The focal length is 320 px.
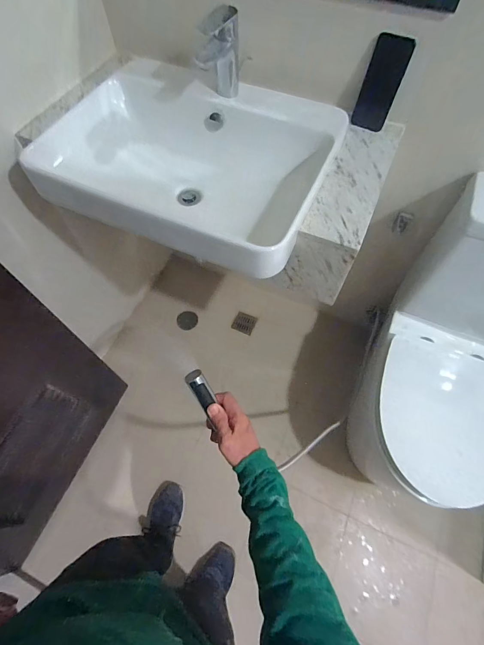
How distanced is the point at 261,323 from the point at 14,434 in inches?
40.41

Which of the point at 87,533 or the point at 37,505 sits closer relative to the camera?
the point at 37,505

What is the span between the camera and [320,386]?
1.360 meters

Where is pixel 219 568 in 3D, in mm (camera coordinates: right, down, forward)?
(-72, 767, 1004)

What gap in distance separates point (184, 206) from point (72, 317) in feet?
2.179

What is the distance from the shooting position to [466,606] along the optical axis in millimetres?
1075

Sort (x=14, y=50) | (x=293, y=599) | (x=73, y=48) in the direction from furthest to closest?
(x=73, y=48)
(x=14, y=50)
(x=293, y=599)

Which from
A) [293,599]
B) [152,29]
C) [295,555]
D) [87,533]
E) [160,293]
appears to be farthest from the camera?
[160,293]

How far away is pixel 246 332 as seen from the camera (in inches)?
60.22

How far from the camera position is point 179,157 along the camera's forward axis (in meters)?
0.792

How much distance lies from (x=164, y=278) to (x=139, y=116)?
0.791 metres

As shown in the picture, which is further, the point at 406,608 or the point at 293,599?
the point at 406,608

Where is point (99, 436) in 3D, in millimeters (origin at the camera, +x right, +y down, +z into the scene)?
(-554, 445, 1254)

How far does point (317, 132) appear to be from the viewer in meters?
0.718

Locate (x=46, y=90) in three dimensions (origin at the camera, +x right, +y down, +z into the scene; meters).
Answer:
(-0.473, -0.563, 0.782)

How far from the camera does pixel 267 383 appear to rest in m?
1.416

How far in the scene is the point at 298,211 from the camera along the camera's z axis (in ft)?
1.872

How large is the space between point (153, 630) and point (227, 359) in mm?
1147

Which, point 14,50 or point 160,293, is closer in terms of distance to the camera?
point 14,50

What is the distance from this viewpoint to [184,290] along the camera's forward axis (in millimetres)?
1533

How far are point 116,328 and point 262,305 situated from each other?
2.213 ft

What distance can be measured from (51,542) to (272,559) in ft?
3.695

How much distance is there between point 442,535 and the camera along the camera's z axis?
44.98 inches
